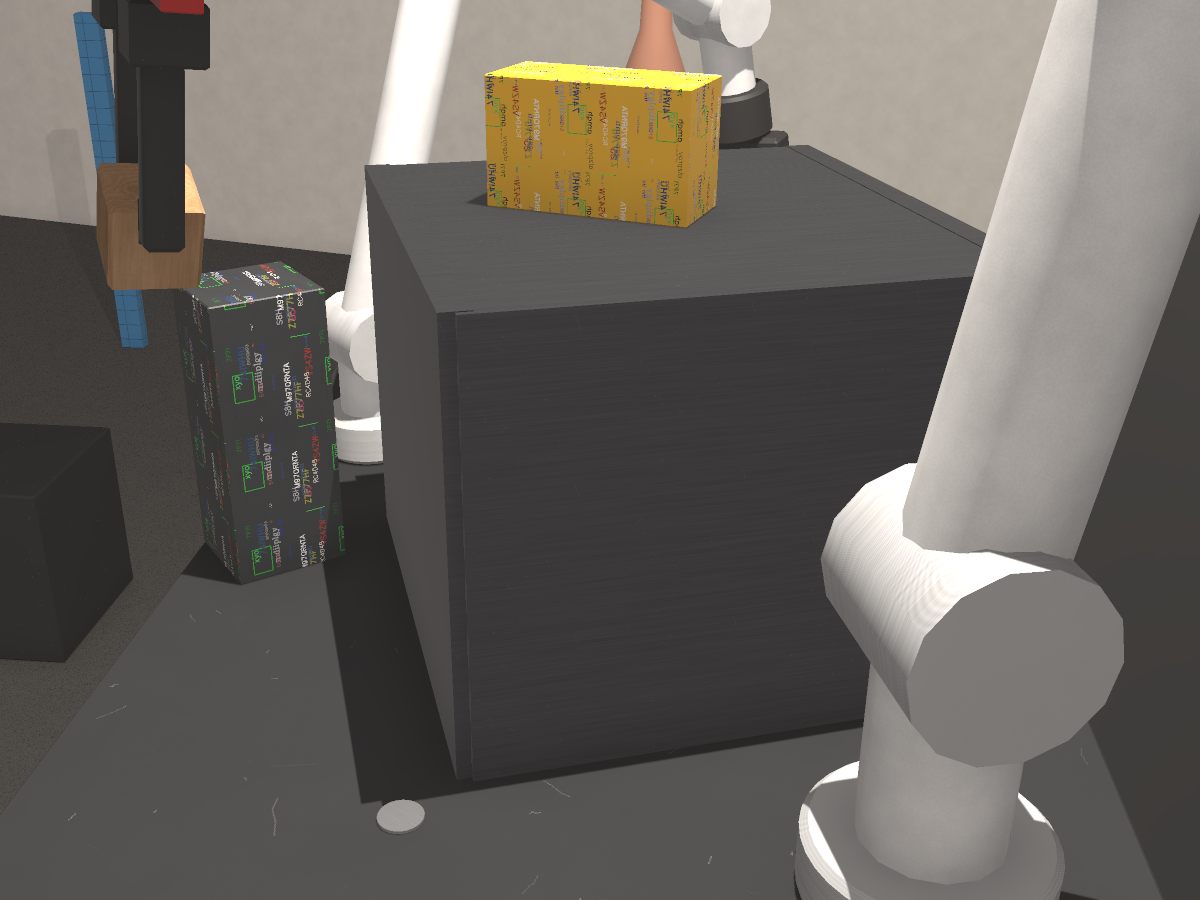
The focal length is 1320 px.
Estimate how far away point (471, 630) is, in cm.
65.4
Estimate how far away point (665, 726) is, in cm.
71.1
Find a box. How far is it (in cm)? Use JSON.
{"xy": [603, 142], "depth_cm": 72.2}
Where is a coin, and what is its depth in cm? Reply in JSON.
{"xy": [400, 816], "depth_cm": 66.4}
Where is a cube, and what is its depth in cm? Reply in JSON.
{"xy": [123, 235], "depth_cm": 41.5}
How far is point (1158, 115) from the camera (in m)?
0.447
